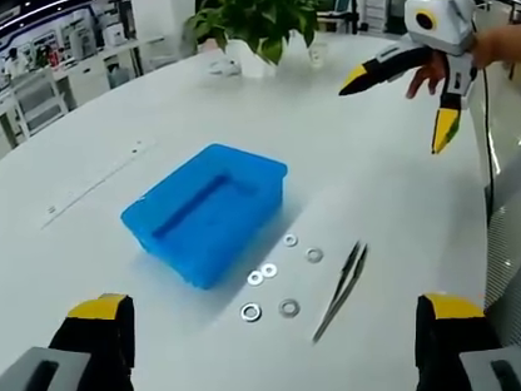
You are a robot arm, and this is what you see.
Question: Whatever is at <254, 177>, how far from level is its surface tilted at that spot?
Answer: Around 84°.

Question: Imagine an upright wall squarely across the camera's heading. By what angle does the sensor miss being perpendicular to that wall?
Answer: Around 48°.

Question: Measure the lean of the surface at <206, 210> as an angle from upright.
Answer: Around 89°.

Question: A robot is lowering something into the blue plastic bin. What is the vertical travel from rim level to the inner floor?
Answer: Around 0.05 metres.

